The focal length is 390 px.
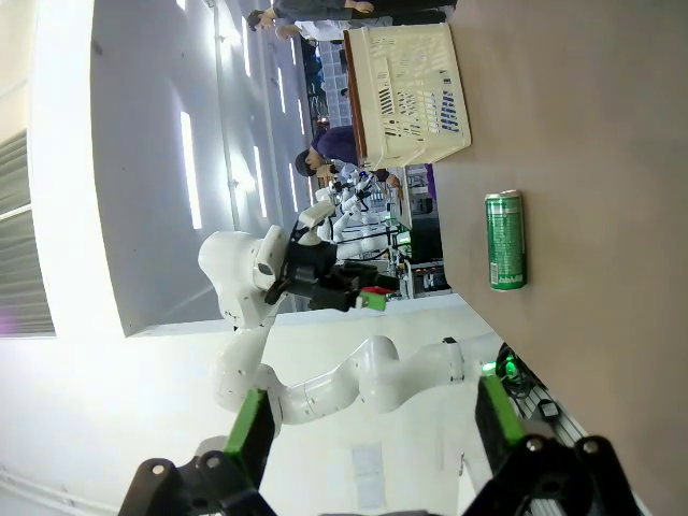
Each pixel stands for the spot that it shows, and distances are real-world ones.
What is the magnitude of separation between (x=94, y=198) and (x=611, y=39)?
222.0 cm

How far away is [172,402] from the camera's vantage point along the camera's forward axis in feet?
6.292

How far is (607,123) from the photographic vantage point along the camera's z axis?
246mm

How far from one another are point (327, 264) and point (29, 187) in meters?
2.336

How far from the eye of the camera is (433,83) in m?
0.628

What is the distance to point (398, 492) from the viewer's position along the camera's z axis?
6.056 feet

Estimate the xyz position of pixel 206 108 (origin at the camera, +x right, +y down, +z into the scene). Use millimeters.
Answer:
(-1260, -1413, 3105)

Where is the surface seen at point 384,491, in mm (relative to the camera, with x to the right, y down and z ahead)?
(185, 1196, 1854)

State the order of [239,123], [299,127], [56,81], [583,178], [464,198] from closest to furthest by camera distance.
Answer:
[583,178], [464,198], [56,81], [239,123], [299,127]

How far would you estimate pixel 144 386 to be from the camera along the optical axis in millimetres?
1925

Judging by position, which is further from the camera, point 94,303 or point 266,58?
point 266,58

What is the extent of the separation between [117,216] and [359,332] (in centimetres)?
150.6

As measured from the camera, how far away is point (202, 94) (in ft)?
9.935

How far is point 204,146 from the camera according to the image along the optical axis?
10.094 ft

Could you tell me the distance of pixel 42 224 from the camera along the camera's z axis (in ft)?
5.915

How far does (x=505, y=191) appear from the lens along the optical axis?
0.478m

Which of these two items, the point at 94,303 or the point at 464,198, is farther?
the point at 94,303

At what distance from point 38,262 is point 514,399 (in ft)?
8.722

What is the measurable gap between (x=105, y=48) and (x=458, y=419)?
2825 millimetres

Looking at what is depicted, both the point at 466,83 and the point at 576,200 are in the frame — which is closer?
the point at 576,200

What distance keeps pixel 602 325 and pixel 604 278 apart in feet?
0.141

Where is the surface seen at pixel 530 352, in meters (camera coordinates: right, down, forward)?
(0.245, 0.114, 0.485)

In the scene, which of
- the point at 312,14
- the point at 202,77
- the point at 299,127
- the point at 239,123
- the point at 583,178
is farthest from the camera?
the point at 299,127
